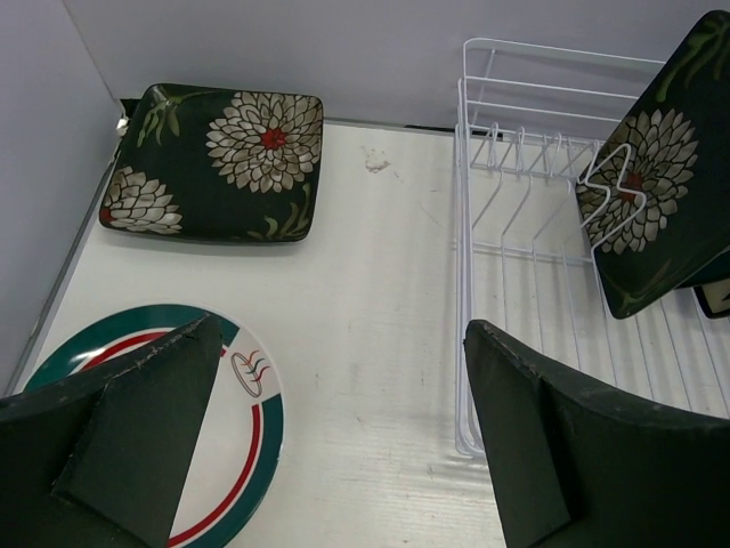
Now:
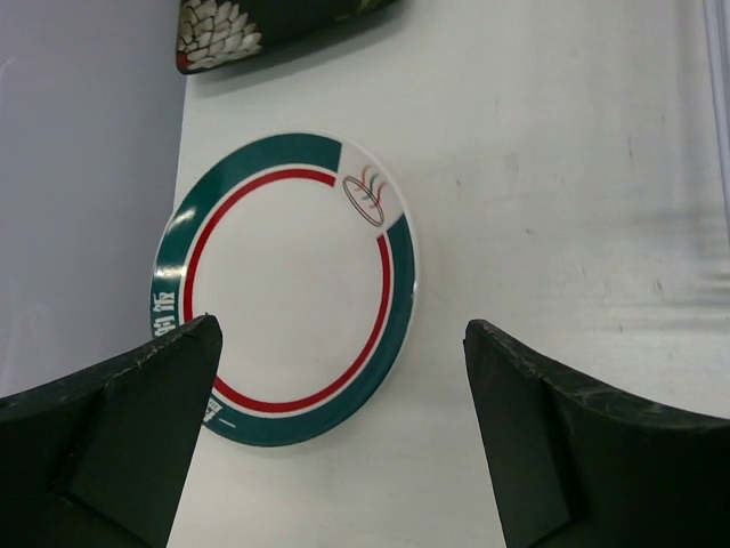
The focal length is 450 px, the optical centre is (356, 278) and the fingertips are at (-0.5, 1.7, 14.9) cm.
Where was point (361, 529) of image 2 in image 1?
out of view
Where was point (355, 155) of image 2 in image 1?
[248, 340]
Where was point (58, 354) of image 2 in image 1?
out of view
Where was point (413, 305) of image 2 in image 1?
[278, 464]
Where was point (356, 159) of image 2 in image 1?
[248, 343]
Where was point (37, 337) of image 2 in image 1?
out of view
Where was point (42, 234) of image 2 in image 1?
out of view
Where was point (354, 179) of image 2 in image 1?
[242, 356]
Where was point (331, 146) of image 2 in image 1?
[230, 327]
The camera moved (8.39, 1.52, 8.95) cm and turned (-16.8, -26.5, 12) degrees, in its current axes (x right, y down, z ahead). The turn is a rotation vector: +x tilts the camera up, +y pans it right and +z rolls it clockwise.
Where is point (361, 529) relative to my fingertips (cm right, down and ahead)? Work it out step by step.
In image 1: out of view, so can't triangulate
Depth by eye ≈ 25.0 cm
Right of the camera ≈ 0.3 cm
Down from the camera ≈ 14.1 cm
From the fingertips = (right, down, depth) - fingertips = (0.3, 14.1, 25.0) - (-0.5, 1.7, 14.9) = (0.8, 12.4, 10.1) cm
Would the fingertips close on that exact spot? no
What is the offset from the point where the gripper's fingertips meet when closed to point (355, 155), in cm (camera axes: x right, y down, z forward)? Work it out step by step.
In image 1: (248, 340)
Lens distortion: small
Corrected for the turn = (248, 340) rotated by (16.8, 26.5, -12) degrees = (461, 204)
Disparity in x = 461 - 355 = 106 px
Pixels from centre = 461 - 356 = 105 px
Depth = (focal length · move right - pixels from centre · move ahead) / disparity = (450 · 8.39 - 105 · 8.95) / 106 = (3775.5 - 939.75) / 106 = 2835.75 / 106 = 26.8 cm
Right of the camera = (x - centre x) · depth / focal length = (355 - 356) · 26.8 / 450 = -0.1 cm
Down from the camera = (y - centre y) · depth / focal length = (155 - 278) · 26.8 / 450 = -7.3 cm
From the fingertips = (right, down, depth) - fingertips = (-0.1, -7.3, 26.8) - (-0.5, 1.7, 14.9) = (0.4, -9.0, 11.9) cm
Would the fingertips close on that exact spot? no
